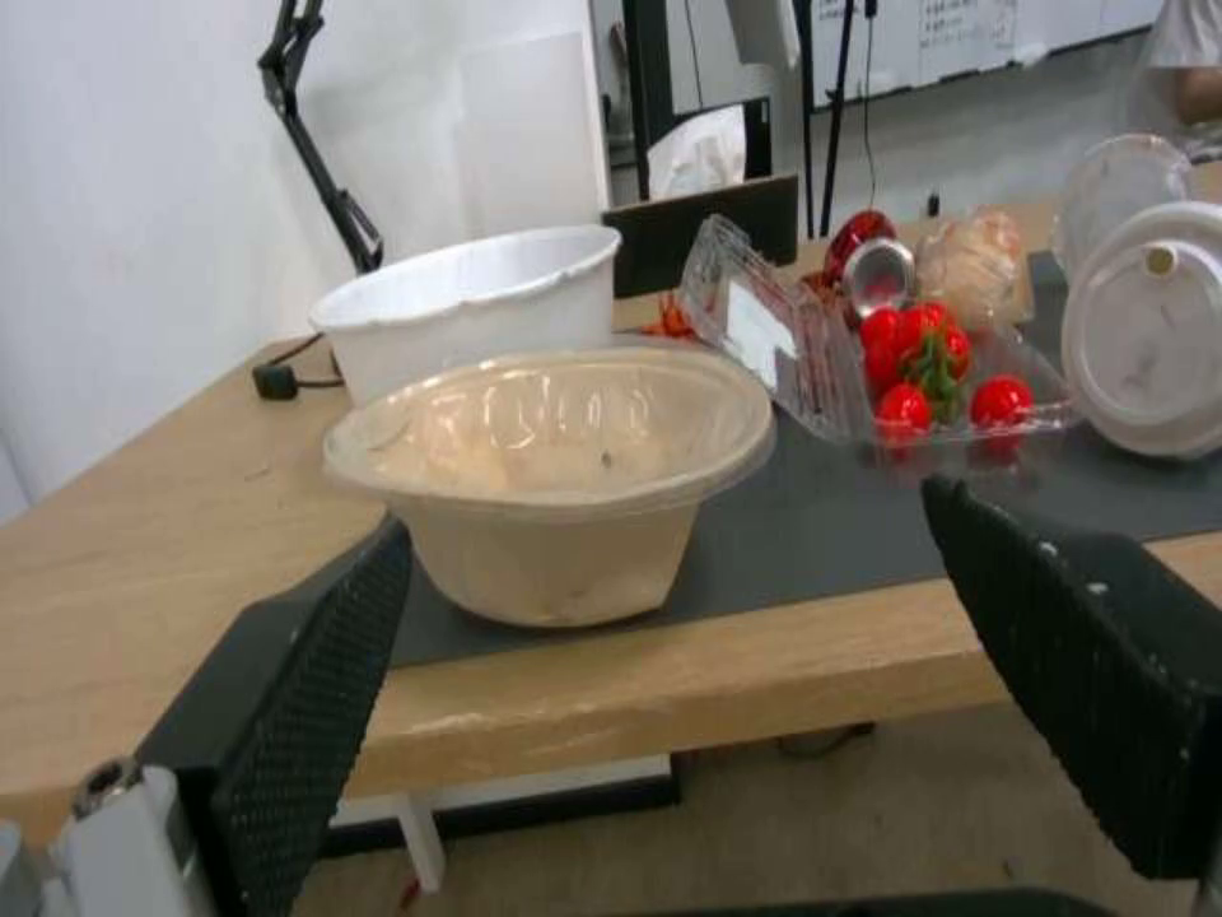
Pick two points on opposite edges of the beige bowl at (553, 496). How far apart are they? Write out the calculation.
Physical size ~ 12.6 cm
Opposite edges: (541, 354), (565, 625)
Apparent size = sqrt((565 - 541)**2 + (625 - 354)**2) = 272 px
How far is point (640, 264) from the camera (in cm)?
69.3
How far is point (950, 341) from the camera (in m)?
0.35
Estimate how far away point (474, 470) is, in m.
0.32
